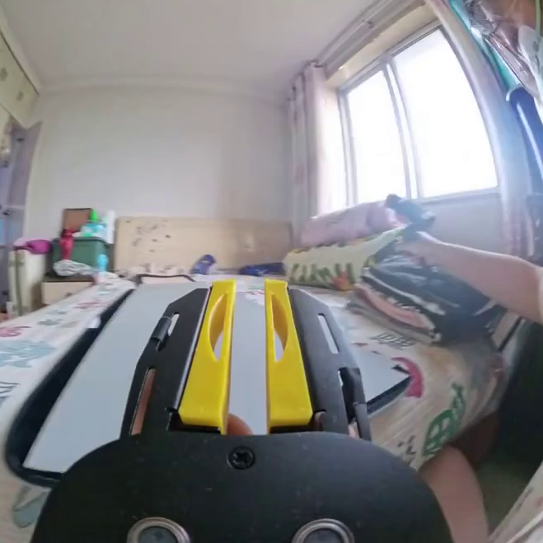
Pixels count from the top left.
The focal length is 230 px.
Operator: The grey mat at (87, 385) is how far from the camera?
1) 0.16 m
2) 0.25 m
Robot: 2
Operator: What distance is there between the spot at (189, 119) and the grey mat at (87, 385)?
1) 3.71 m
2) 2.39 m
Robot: 1
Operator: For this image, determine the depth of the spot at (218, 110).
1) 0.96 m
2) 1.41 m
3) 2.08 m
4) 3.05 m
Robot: 4
